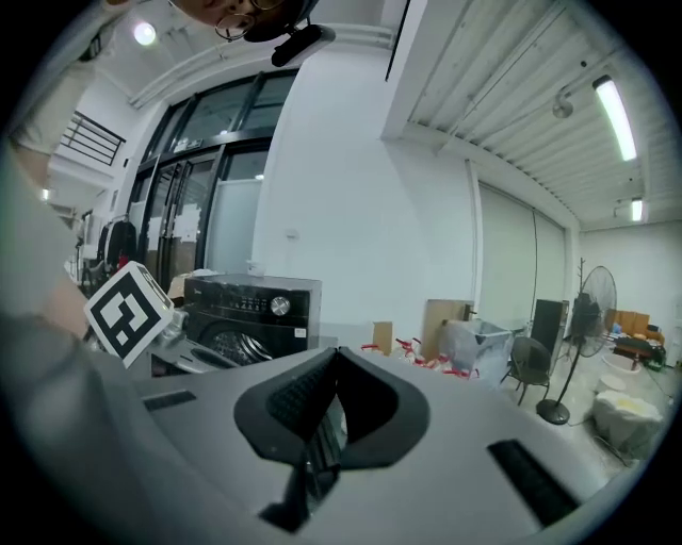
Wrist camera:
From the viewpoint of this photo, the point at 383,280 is 1.50 m away.
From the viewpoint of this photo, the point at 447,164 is 1.52 m away.
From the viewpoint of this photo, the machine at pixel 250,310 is 0.55 m away.
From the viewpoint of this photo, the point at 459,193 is 1.53 m away.
